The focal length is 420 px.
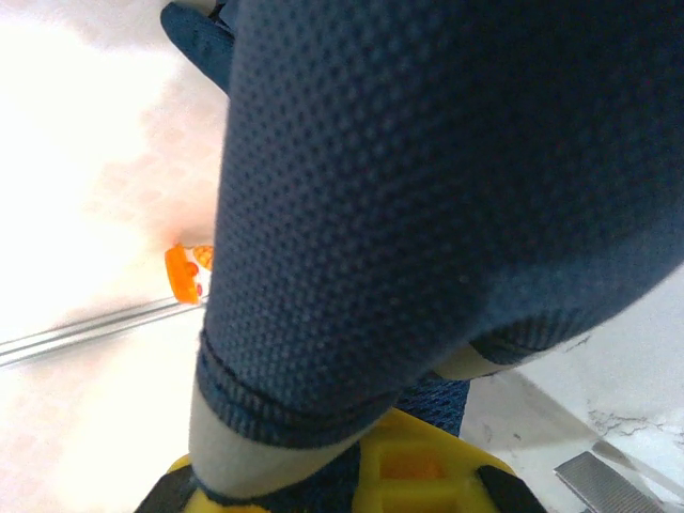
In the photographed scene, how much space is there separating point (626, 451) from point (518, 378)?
58 millimetres

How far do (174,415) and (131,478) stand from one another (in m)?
0.107

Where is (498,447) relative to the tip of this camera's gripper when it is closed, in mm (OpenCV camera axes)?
(98, 82, 169)

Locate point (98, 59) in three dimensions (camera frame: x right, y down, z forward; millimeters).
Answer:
(-222, -183, 380)

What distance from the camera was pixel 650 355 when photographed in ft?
0.552

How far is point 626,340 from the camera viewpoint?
0.573 ft

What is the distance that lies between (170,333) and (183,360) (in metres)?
0.058

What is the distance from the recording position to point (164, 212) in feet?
1.928

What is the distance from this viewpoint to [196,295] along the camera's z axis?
62.5cm

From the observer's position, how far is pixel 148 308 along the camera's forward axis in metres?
0.767

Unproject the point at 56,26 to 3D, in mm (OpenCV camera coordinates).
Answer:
(-235, -193, 343)

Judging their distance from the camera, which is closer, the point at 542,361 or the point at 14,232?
the point at 542,361

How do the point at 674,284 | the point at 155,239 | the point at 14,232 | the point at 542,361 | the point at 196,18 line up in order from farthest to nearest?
the point at 155,239, the point at 14,232, the point at 196,18, the point at 542,361, the point at 674,284

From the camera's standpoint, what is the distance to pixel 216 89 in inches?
18.40

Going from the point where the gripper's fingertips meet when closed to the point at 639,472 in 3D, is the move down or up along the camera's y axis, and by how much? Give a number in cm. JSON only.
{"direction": "down", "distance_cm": 5.9}

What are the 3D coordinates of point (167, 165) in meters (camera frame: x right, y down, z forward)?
(-0.217, -0.118, 0.520)

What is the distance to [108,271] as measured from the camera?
63.1cm

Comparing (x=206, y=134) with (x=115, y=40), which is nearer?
(x=115, y=40)

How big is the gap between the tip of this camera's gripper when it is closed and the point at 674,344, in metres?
0.143

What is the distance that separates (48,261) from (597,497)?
630 millimetres

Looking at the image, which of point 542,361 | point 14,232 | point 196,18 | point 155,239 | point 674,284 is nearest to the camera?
point 674,284

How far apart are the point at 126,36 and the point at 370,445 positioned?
1.422 feet

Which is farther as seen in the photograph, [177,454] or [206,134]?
[177,454]

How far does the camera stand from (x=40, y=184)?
1.484 ft

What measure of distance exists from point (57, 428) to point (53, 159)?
17.58 inches

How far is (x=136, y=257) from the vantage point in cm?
63.6

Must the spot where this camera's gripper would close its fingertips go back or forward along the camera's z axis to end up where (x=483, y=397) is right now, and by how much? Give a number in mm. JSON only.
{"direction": "forward", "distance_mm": 170}
